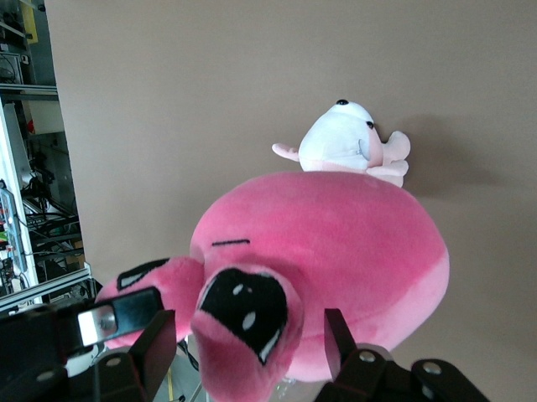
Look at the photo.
left or right for the toy at (x=295, y=244)
Tell me briefly.
=> Right, as far as I can tell.
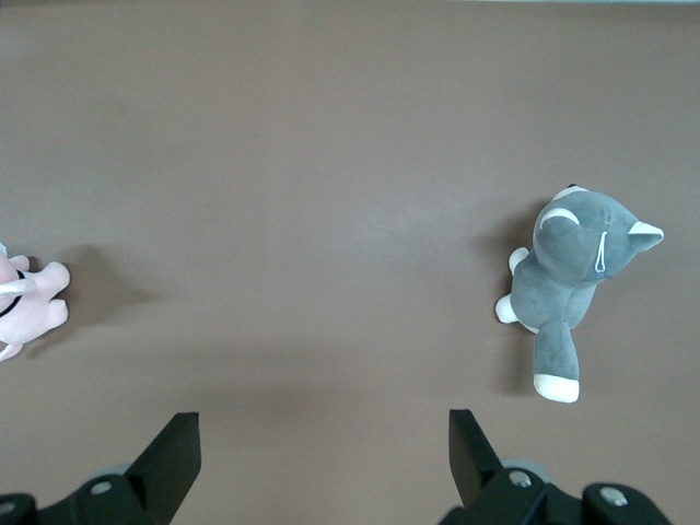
left or right for the toy at (x=588, y=235)
Tell me briefly.
=> Right, as far as I can tell.
